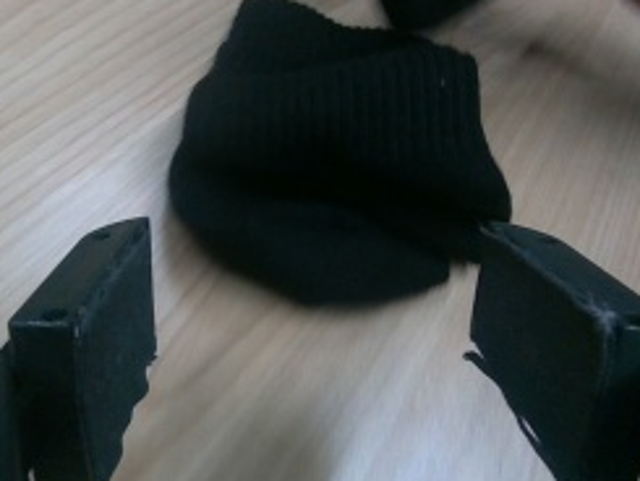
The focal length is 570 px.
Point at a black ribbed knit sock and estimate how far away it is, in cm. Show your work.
Position in the image: (338, 184)
Opposite edges: (186, 121), (508, 211)
Size in the image = √((508 - 186)² + (211 - 121)²) = 334 px
Real size ≈ 8.9 cm
Distance from the camera = focal length · real size / size in the image = 570 · 8.9 / 334 = 15.2 cm
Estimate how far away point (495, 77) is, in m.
0.231
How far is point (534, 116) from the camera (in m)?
0.222
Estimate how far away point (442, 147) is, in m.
0.140
